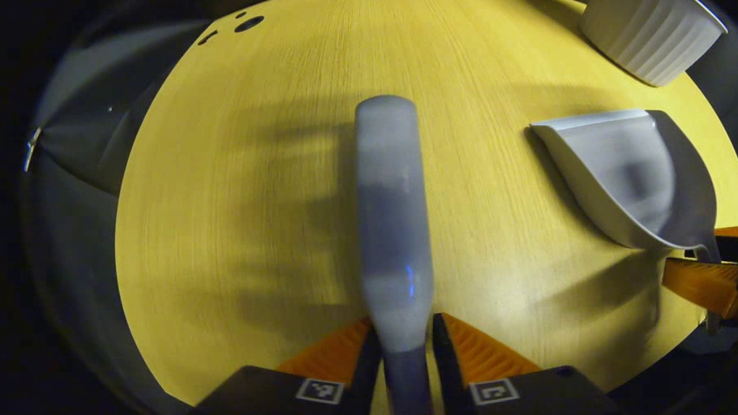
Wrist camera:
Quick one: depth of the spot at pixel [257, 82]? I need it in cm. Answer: Approx. 18.2cm
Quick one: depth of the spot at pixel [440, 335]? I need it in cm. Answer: Approx. 11.0cm
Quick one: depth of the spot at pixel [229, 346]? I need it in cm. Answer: Approx. 14.8cm
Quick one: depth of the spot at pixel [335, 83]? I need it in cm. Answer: Approx. 17.3cm
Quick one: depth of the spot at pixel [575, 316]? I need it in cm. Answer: Approx. 12.4cm
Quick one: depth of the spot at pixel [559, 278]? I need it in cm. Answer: Approx. 13.1cm
